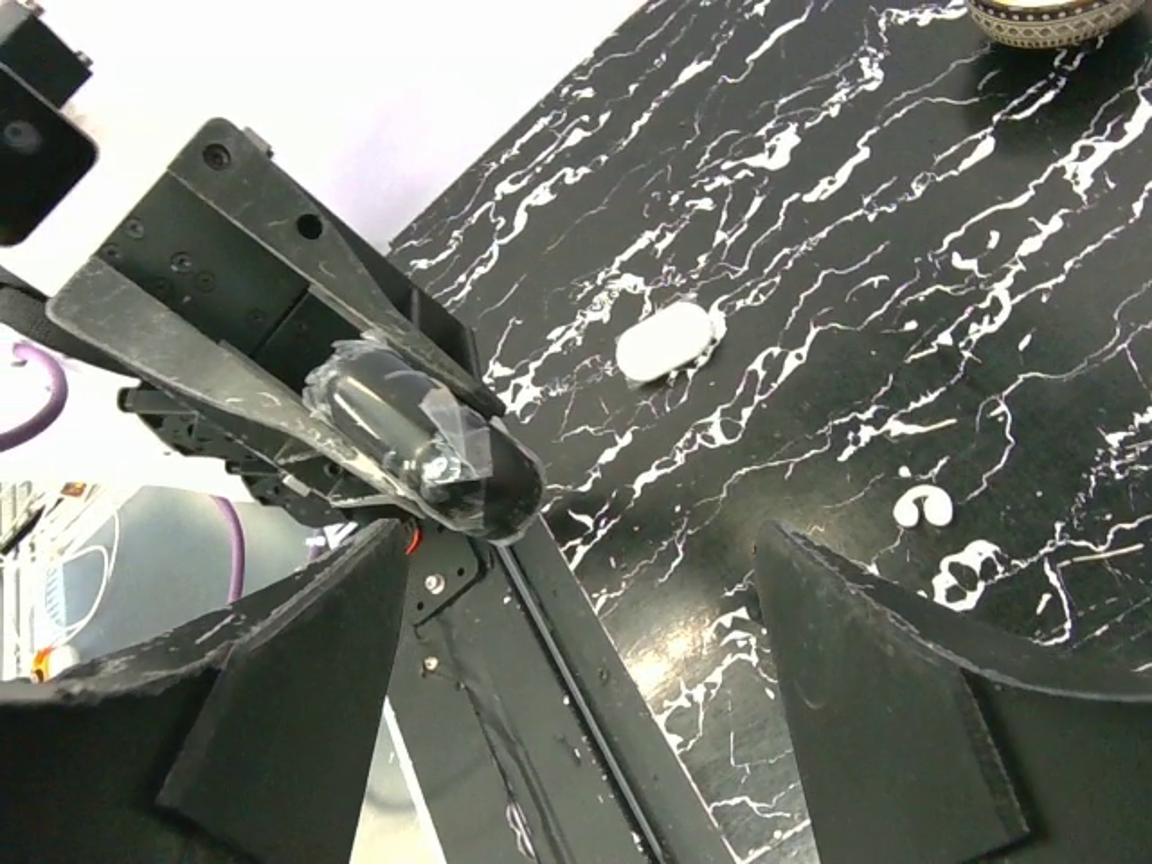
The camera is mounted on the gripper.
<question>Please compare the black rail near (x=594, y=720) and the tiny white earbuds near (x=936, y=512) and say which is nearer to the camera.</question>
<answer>the tiny white earbuds</answer>
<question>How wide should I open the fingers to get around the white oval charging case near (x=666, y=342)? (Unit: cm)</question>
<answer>approximately 3.9 cm</answer>
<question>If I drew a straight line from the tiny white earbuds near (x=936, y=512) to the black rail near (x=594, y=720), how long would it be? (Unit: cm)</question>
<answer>approximately 22.9 cm</answer>
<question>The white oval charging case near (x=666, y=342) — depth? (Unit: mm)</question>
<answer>approximately 468 mm</answer>
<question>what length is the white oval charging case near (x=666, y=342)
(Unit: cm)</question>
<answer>approximately 6.8 cm</answer>
